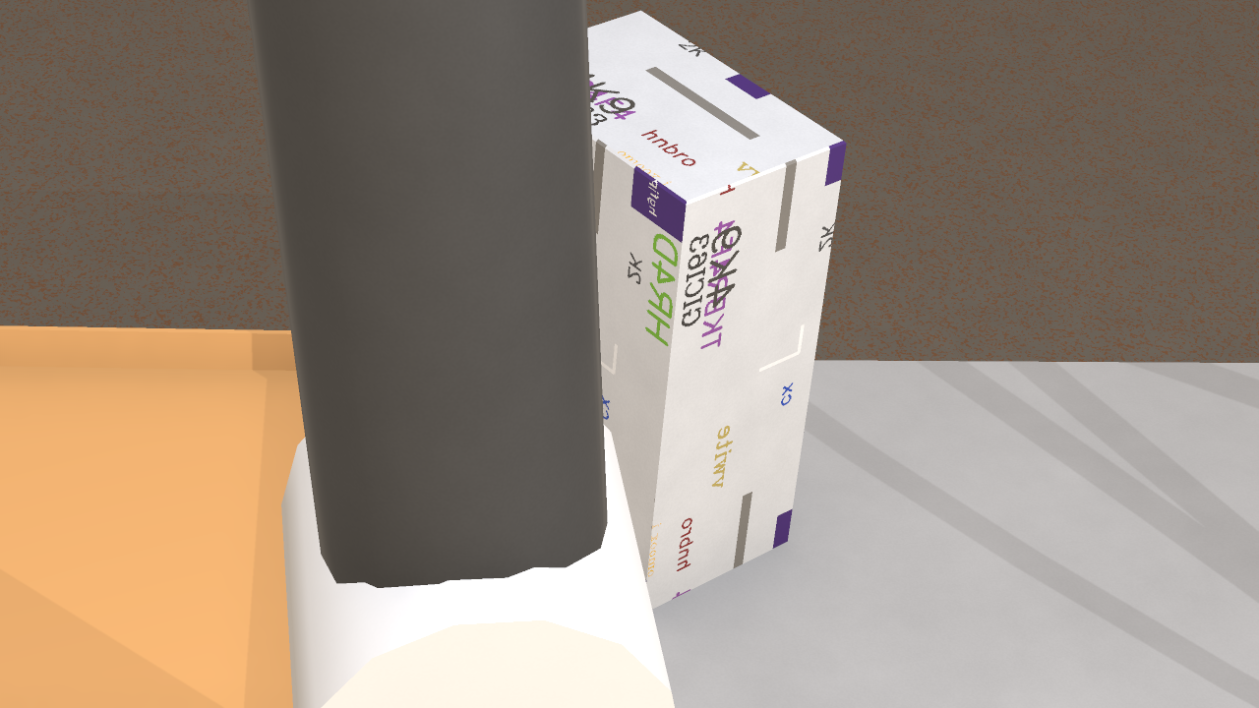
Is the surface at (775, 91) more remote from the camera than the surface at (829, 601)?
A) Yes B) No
A
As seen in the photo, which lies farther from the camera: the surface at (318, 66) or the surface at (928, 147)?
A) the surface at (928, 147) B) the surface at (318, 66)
A
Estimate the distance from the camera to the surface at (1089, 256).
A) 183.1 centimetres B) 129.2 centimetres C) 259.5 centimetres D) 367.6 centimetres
C
